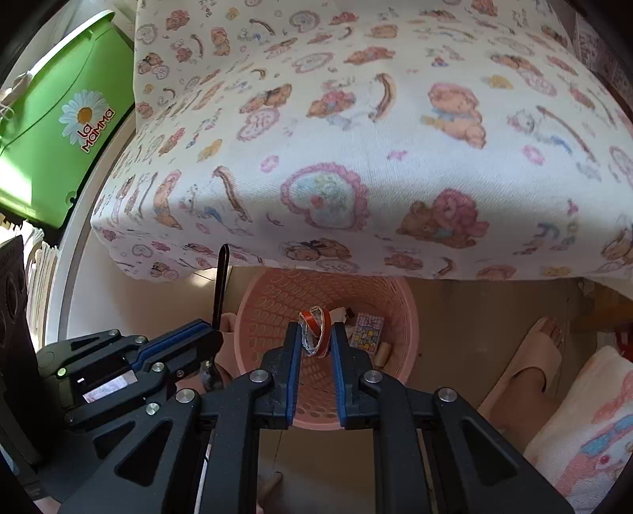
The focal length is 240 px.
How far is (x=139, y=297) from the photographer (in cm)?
38.1

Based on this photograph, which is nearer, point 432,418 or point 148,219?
point 432,418

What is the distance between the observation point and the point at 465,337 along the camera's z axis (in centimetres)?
38.5

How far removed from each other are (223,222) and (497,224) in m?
0.12

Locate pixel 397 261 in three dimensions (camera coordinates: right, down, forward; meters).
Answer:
(0.046, -0.003, 0.132)

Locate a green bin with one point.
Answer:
(59, 131)

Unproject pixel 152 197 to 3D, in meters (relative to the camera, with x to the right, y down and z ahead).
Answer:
(-0.112, -0.047, 0.134)

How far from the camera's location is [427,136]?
74 mm

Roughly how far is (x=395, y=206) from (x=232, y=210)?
7.2cm

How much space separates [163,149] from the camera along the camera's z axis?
0.532 ft

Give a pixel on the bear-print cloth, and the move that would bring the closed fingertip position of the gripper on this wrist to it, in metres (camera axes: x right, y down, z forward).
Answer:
(356, 138), offset (0.015, -0.086, -0.045)

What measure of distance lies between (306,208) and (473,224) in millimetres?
61

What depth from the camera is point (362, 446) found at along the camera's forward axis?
39.2 centimetres

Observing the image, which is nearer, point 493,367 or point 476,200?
point 476,200

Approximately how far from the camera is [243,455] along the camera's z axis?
4.5 centimetres

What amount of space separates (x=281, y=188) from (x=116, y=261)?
36.1 cm

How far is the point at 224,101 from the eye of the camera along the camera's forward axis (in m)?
0.15

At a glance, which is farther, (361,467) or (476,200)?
(361,467)

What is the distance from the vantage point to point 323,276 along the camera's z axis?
40.7cm
